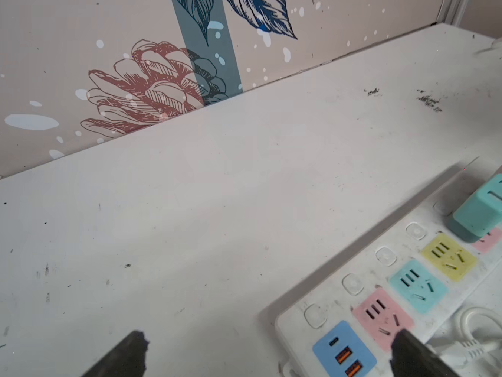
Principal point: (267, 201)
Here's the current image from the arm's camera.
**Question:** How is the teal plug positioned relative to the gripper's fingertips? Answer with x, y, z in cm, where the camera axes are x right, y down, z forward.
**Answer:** (17.4, -4.3, 10.7)

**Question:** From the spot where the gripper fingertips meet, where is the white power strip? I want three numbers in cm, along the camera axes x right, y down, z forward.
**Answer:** (9.0, 0.7, 12.8)

